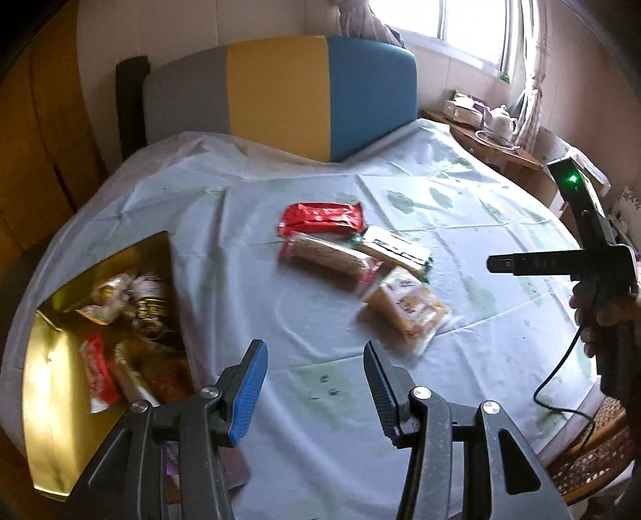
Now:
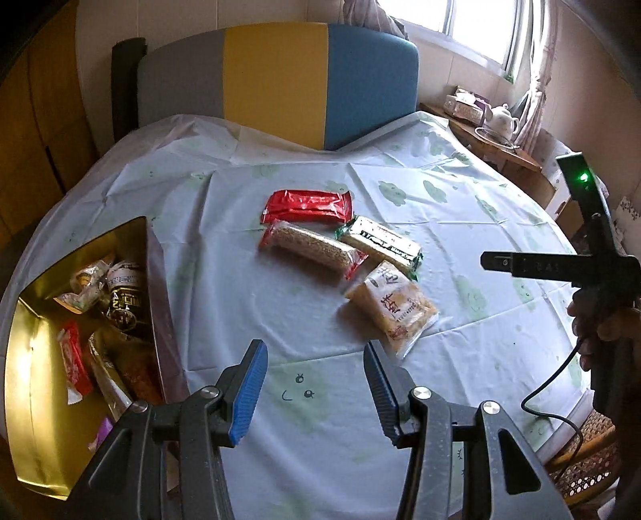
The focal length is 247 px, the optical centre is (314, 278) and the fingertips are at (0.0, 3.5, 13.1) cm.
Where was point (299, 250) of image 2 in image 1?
[317, 259]
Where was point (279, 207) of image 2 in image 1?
[294, 219]
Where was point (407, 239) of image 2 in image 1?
[417, 244]
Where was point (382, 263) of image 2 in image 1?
[395, 268]
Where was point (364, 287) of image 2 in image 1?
[380, 291]
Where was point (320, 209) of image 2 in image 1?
[334, 220]
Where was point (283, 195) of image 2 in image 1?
[297, 208]
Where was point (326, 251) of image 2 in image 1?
[343, 259]
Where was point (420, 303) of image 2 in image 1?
[433, 303]
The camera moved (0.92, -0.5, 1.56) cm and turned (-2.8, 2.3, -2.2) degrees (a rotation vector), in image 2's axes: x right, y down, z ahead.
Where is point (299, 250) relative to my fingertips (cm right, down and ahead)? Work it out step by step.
Match in image 1: (317, 259)
Lens distortion: small
Without the rotation = (317, 259) rotated by (2.8, -2.3, 2.2) degrees = (308, 247)
Disparity in x = 308 - 299 = 9 px, too small to triangulate
Depth by eye ≈ 25.6 cm
Right of the camera = (x - centre x) × depth / focal length = (299 - 314) × 25.6 / 247 = -1.6 cm
Down from the camera = (y - centre y) × depth / focal length = (250 - 278) × 25.6 / 247 = -2.9 cm
Offset = (right, down, depth) - fingertips = (-1.6, -2.9, 25.6) - (0.0, 3.5, 13.1) = (-1.6, -6.4, 12.5) cm
Would the fingertips close on that exact spot? no
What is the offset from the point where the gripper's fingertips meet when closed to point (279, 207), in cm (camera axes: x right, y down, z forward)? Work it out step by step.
Match in image 1: (294, 219)
Lens distortion: small
Without the rotation = (294, 219) rotated by (2.8, -2.3, 2.2) degrees = (286, 205)
Disparity in x = 286 - 279 = 7 px, too small to triangulate
Depth by eye ≈ 30.4 cm
Right of the camera ≈ -4.5 cm
Down from the camera ≈ -9.2 cm
Offset = (right, down, depth) - fingertips = (-4.5, -9.2, 30.4) - (0.0, 3.5, 13.1) = (-4.5, -12.7, 17.3) cm
Would the fingertips close on that exact spot? no
